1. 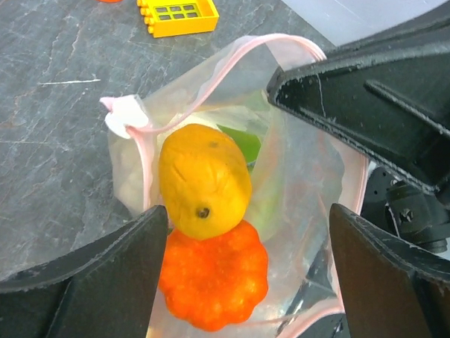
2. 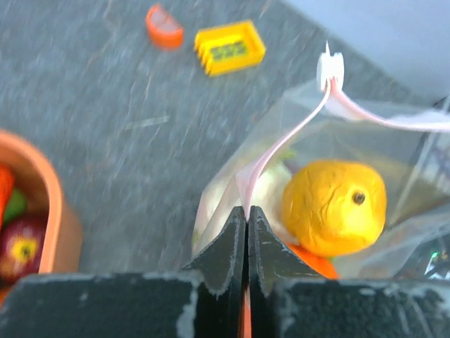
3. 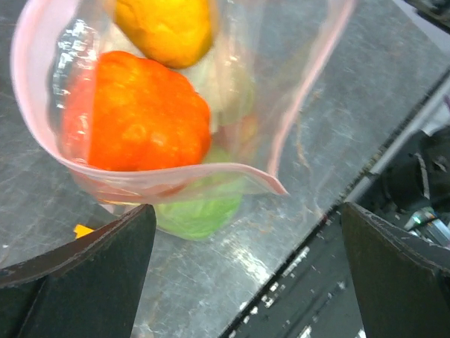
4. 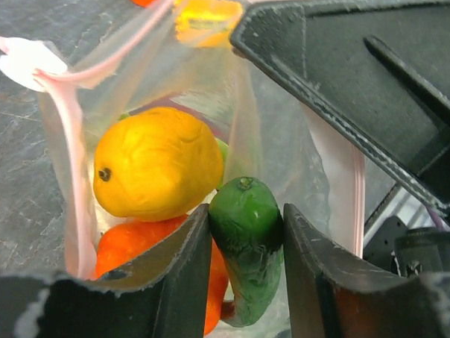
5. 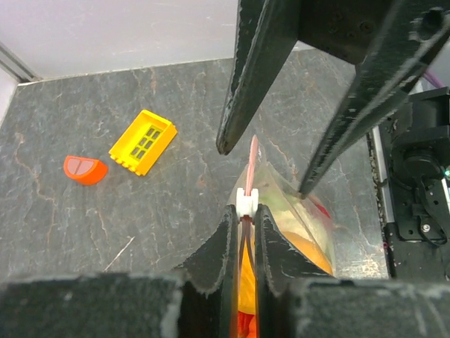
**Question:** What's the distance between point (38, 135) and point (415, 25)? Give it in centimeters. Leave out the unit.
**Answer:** 69.9

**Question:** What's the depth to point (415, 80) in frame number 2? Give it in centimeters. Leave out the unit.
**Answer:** 61.6

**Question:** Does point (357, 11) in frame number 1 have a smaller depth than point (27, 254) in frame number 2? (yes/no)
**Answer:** no

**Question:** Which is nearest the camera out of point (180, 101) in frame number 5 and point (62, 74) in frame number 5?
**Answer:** point (180, 101) in frame number 5

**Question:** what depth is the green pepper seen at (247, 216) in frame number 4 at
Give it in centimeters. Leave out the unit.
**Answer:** 12.8

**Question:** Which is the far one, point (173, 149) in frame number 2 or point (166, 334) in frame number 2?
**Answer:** point (173, 149) in frame number 2

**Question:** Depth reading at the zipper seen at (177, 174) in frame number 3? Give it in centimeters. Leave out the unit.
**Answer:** 14.2

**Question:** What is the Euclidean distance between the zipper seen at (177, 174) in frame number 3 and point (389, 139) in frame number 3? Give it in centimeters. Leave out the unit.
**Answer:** 39.9

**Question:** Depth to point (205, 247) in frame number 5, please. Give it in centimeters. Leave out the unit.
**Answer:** 9.5

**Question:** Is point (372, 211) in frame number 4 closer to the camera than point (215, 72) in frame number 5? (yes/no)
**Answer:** yes

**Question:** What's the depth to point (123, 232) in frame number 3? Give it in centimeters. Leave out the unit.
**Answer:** 11.4

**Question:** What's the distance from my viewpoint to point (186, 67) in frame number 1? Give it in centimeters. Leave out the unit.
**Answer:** 47.2

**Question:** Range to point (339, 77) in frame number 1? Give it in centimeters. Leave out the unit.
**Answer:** 11.4

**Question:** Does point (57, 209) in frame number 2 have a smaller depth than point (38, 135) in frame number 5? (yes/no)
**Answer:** yes

